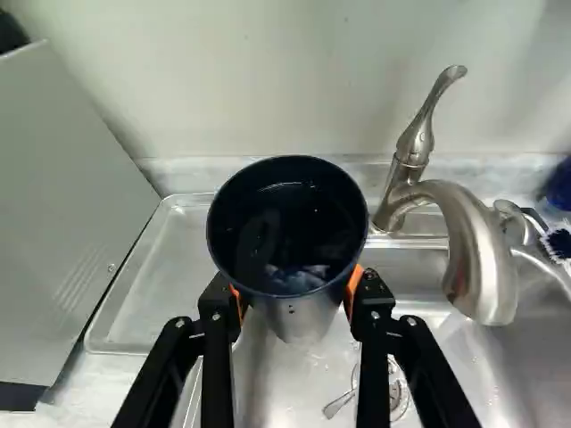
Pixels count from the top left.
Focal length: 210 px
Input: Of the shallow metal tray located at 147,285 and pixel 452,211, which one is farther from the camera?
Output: shallow metal tray located at 147,285
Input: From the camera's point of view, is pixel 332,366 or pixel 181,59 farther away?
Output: pixel 332,366
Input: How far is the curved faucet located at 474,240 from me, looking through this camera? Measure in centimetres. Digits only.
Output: 16.5
